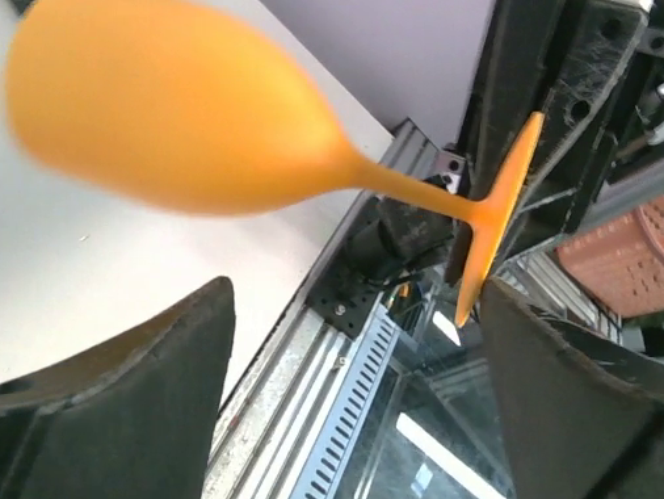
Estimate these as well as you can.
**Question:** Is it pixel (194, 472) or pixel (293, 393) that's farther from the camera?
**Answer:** Pixel (293, 393).

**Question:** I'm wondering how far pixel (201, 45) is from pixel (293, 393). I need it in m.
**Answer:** About 0.383 m.

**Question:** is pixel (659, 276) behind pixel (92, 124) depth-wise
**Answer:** Yes.

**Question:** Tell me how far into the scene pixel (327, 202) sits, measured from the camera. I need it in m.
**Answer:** About 0.626 m.

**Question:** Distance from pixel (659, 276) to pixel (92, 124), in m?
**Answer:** About 0.936 m.

